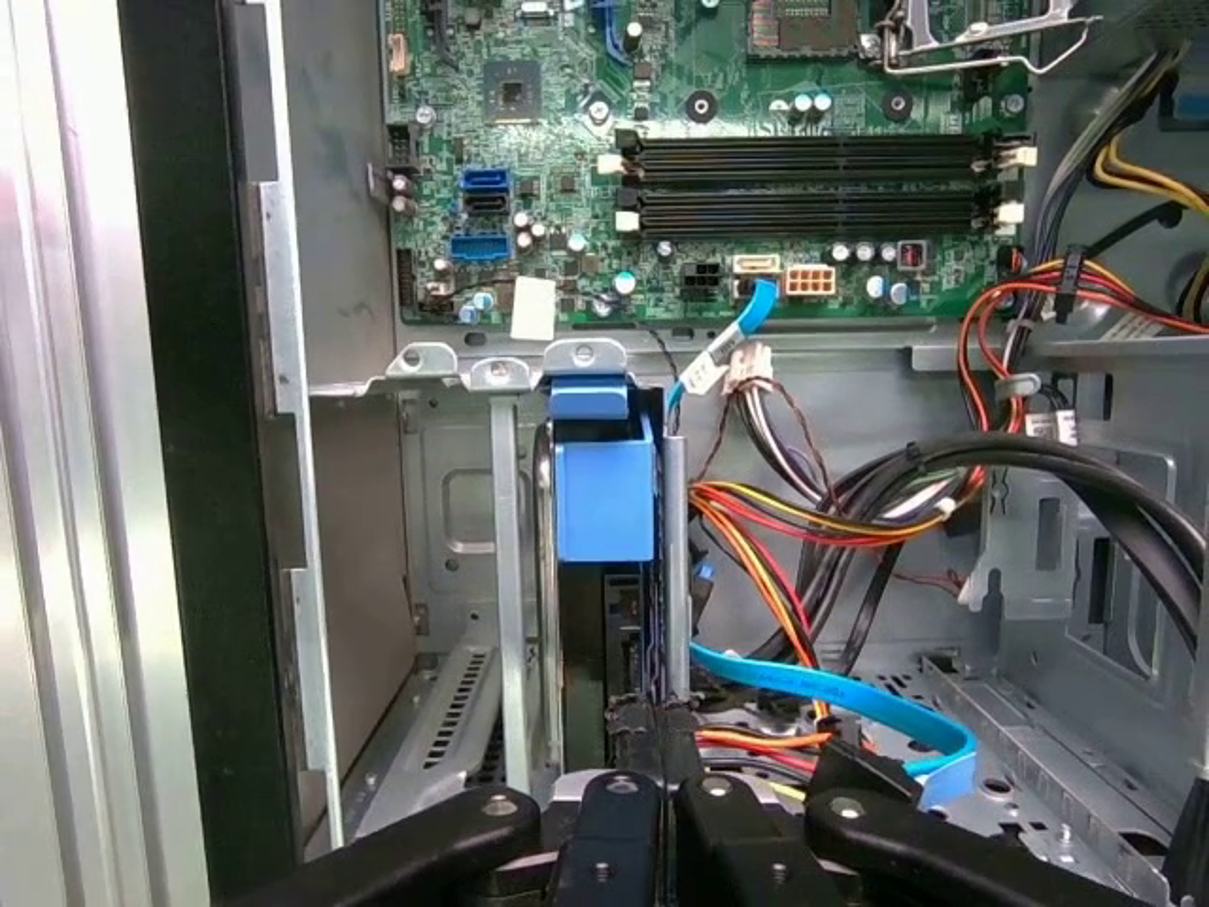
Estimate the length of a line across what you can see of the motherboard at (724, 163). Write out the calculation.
Actual size ≈ 23.8 cm
Edges: (388, 163), (1028, 163)
Apparent size = 1028 − 388 = 640 px
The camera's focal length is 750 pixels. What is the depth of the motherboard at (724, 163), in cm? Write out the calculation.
Distance = focal length × actual size / apparent size = 750 × 23.8 / 640 = 27.9 cm
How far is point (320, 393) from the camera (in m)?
0.16
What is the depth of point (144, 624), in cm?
33.4
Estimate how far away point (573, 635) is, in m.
0.17
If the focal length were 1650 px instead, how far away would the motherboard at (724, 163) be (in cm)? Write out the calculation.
Distance = focal length × actual size / apparent size = 1650 × 23.8 / 640 = 61.4 cm
